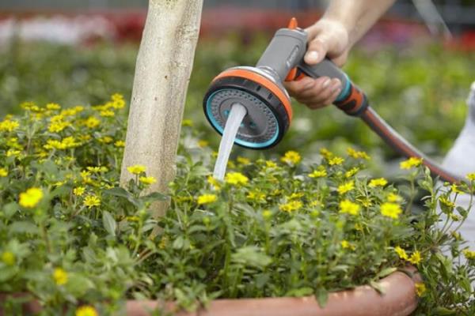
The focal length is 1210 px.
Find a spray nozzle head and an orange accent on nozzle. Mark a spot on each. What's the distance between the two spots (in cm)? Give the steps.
Spray nozzle head: pixel (255, 103), depth ≈ 129.7 cm
Orange accent on nozzle: pixel (261, 82), depth ≈ 128.2 cm
Difference in the image plane ≈ 2.3 cm
Depth difference = 129.7 - 128.2 = 1.5 cm
Distance = sqrt(difference in the image plane^2 + depth difference^2) = sqrt(2.3^2 + 1.5^2) = 2.7 cm
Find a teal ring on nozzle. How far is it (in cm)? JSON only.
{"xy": [344, 90], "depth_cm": 155.5}
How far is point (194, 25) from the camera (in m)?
1.309
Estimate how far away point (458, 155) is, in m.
1.688
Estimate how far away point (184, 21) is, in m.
1.302
